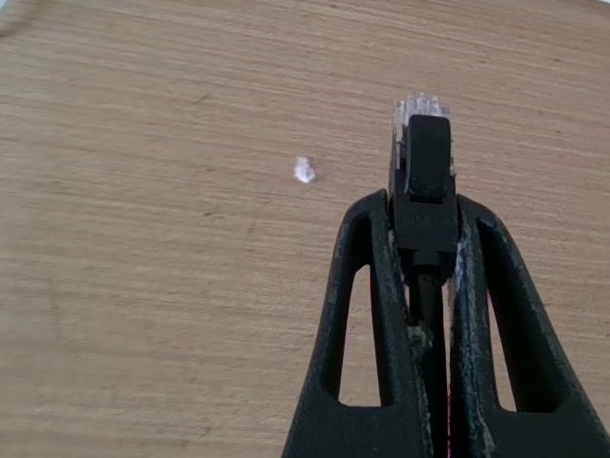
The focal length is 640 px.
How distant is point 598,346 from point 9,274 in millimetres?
199

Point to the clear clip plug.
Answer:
(420,110)

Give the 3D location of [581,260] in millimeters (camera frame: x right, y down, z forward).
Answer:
(102, 12, 229)

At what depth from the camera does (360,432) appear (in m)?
0.078

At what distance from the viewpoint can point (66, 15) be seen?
242mm

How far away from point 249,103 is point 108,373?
0.343 ft

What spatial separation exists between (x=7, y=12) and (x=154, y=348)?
133mm

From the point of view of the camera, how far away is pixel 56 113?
0.754ft

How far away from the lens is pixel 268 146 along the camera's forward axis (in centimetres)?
23.3

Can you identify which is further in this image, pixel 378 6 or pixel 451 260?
pixel 378 6

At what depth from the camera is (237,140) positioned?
23.3 cm

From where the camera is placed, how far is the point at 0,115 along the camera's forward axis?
228 mm

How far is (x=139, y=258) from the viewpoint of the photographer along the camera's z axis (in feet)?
0.709

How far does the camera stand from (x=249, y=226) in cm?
22.3

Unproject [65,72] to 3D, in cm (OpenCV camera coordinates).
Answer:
(-8.3, -5.5, 23.5)

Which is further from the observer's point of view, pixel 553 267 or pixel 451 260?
pixel 553 267

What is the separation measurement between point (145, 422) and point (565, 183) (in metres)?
0.171

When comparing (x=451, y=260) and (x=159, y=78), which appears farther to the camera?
(x=159, y=78)
